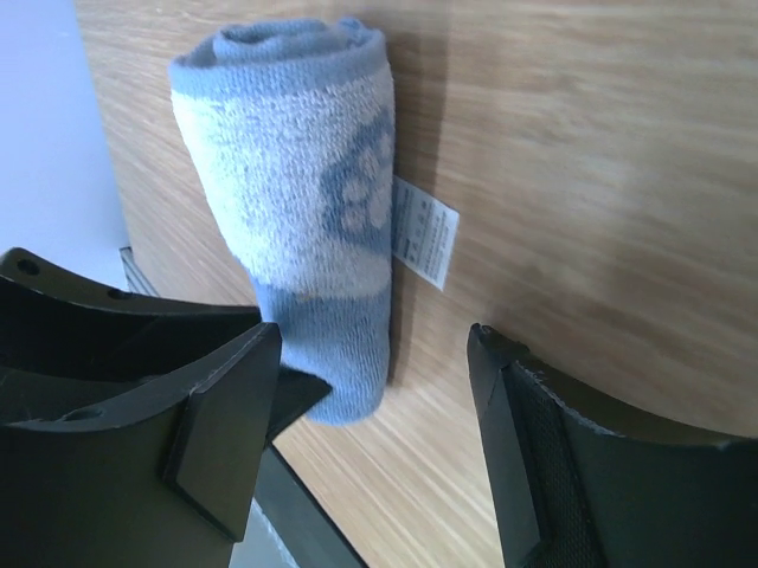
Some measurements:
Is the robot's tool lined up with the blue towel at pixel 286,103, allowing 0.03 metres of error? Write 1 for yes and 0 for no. 0
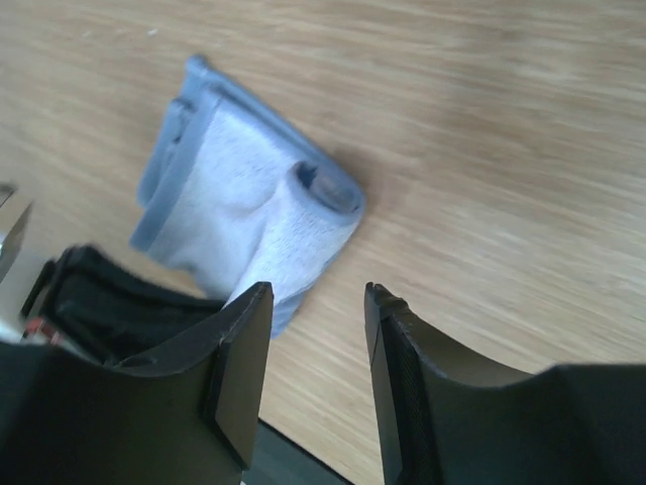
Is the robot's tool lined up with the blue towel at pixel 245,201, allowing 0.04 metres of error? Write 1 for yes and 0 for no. 0
